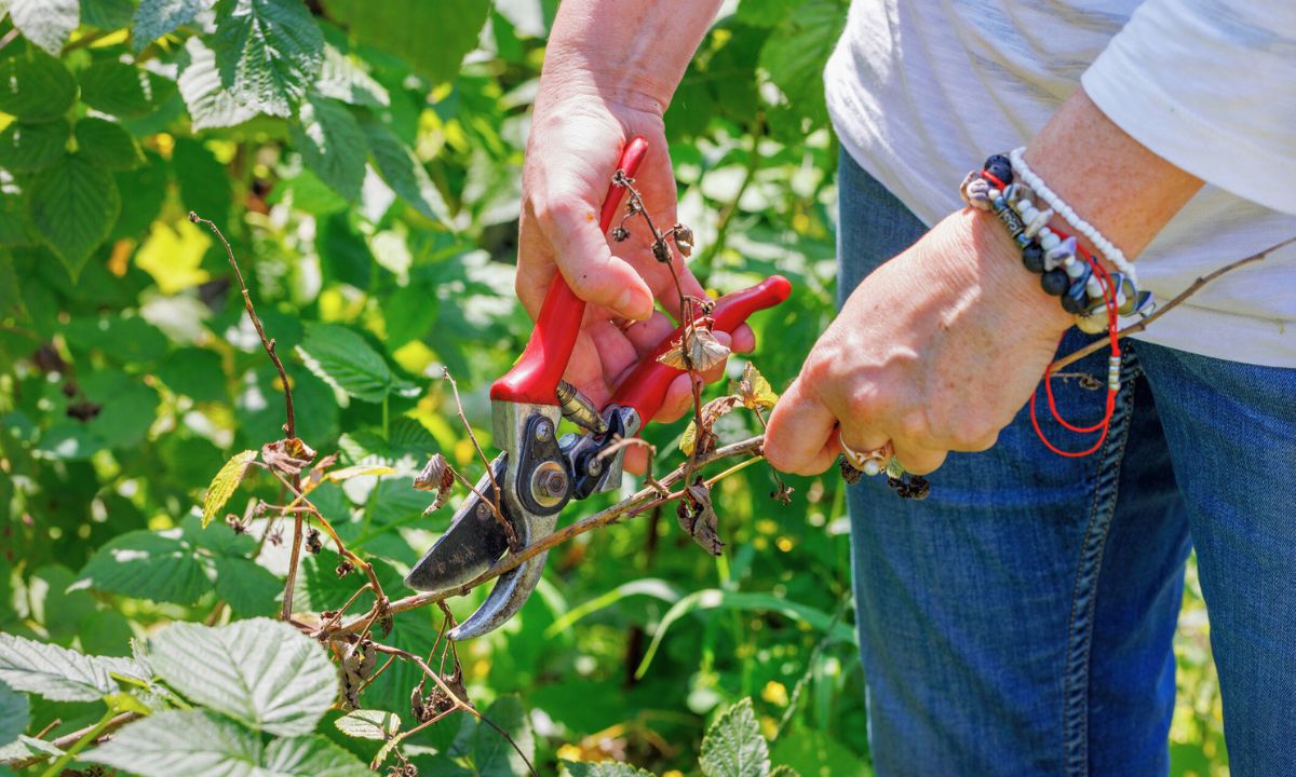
Am I right that the pruning shears at (545,452) is wider than 0.03m? Answer yes or no. -> yes
The pruning shears at (545,452), length end to end, in m? Tell me briefly. -> Around 0.207m, longest side.
Next: overall length of the red shear handle at (559,316). (Unit: m) Tell me briefly. -> Probably 0.114m.
Measure the straight-line distance from the red shear handle at (559,316) to the pruning shears at (545,452). (Unit: m) Tell me briefly. -> ~0.054m
